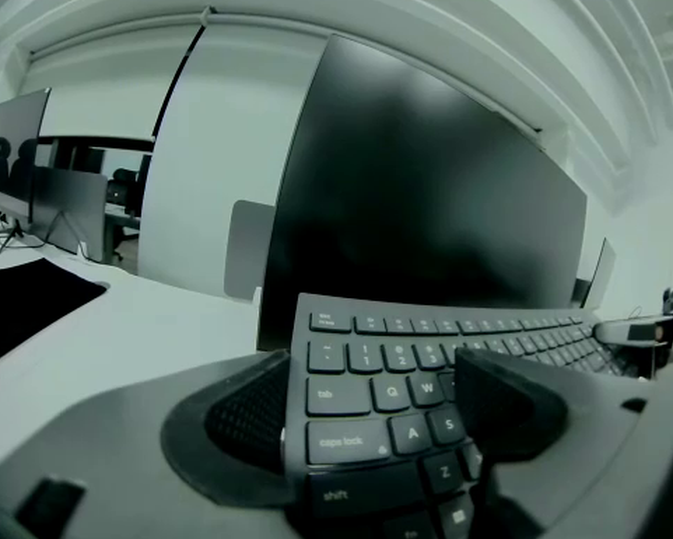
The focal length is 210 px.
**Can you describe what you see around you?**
I'm looking across a white desk in what appears to be an office, with a dark keyboard right at my gripper and a large black screen behind it. More screens stand off to the left, along with a black item lying flat on the desk. The walls and ceiling are pale.

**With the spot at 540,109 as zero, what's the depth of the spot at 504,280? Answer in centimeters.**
-33.9 cm

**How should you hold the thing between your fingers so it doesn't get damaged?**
Gently by its edges, without squeezing the keys.

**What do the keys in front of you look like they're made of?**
Dark plastic.

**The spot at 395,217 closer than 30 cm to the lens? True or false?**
True

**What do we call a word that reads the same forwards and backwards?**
It's called a palindrome, like 'level'.

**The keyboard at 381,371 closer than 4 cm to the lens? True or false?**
False

